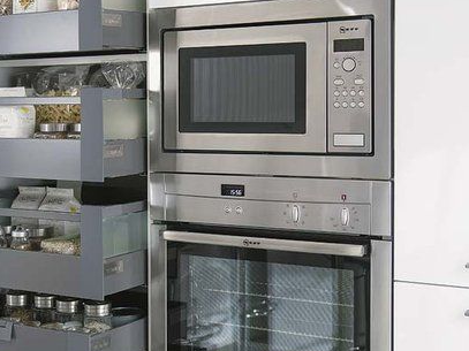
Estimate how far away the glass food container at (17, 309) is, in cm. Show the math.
Edges: (17, 292), (17, 322)
Real size ≈ 7.6 cm
Apparent size = 322 - 292 = 30 px
Focal length ≈ 940 px
Depth = focal length * real size / apparent size = 940 * 7.6 / 30 = 238.1 cm
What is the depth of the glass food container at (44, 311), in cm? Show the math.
Edges: (44, 294), (44, 325)
Real size ≈ 7.8 cm
Apparent size = 325 - 294 = 31 px
Depth = focal length * real size / apparent size = 940 * 7.8 / 31 = 236.5 cm
